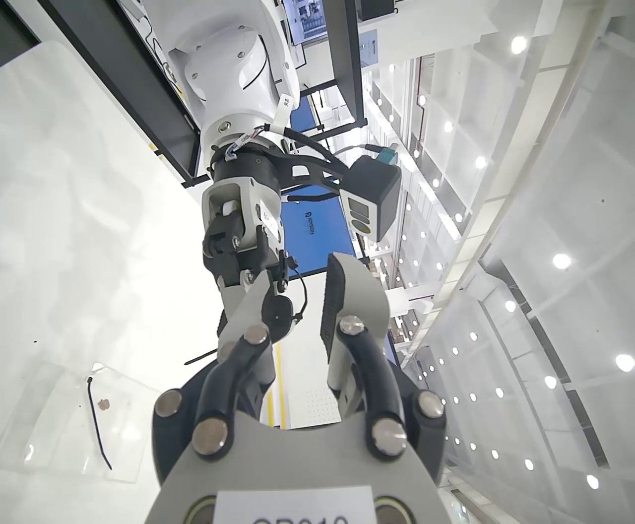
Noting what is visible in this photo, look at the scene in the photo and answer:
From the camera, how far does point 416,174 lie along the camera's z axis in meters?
4.479

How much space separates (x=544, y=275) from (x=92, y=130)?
3.976m

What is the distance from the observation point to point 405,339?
5.912m

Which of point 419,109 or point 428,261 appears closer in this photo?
point 419,109

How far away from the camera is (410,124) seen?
4.287 metres

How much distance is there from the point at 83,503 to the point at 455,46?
3544 millimetres

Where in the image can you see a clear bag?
[53, 436]

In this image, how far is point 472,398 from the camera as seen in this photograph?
477.9 cm

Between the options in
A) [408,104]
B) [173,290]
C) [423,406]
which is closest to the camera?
[423,406]

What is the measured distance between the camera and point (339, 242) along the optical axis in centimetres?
229.7

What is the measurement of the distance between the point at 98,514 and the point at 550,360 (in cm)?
439.3

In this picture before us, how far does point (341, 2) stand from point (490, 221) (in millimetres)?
3621

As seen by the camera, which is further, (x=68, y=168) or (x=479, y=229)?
(x=479, y=229)

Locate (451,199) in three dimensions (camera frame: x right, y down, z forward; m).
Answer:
(2.370, -1.043, 3.968)

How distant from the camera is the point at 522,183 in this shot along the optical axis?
271.3 centimetres

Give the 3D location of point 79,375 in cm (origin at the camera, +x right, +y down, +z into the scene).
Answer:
(-23.7, 11.6, 23.6)

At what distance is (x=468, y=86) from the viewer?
9.678ft

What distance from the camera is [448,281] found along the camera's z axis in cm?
429.8
